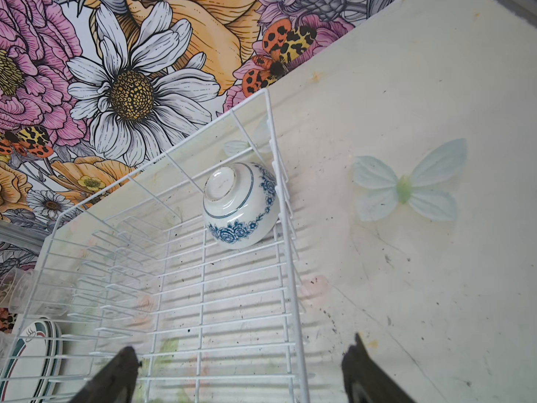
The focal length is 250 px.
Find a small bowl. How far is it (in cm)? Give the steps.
Position in the image: (240, 203)
Opposite edges: (235, 163), (245, 246)
Size in the image = sqrt((245 - 235)**2 + (246 - 163)**2) = 84 px
Physical size ~ 9.7 cm
Depth = focal length * physical size / size in the image = 250 * 9.7 / 84 = 28.9 cm
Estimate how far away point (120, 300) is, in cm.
45.3
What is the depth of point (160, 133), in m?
0.553
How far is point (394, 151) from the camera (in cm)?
28.2
